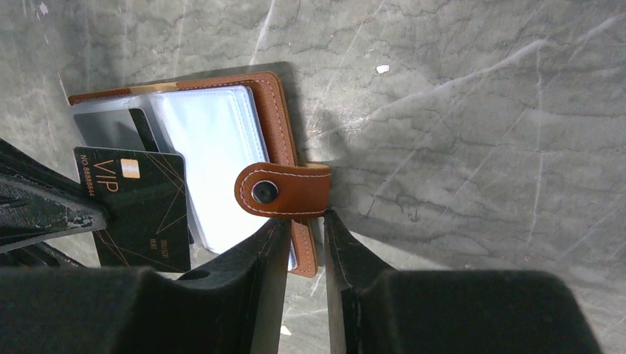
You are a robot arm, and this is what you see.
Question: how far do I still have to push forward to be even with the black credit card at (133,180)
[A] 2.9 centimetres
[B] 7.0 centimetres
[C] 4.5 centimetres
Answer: A

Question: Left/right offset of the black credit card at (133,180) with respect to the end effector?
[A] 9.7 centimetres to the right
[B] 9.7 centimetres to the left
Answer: B

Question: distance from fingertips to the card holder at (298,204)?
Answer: 2.0 centimetres

